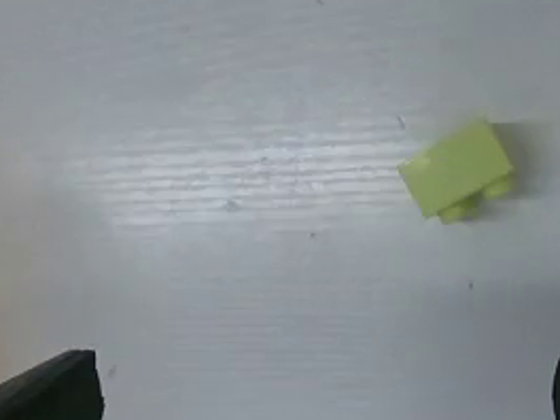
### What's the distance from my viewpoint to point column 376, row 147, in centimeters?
Approx. 29.4 cm.

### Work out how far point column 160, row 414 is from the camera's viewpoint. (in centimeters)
Approx. 32.5 cm.

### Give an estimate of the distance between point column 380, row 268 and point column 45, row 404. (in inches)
Approx. 7.2 in.

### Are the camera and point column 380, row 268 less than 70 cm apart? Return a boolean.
True

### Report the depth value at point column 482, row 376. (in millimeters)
Approx. 284 mm.

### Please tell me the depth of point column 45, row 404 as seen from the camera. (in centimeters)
Approx. 12.7 cm.

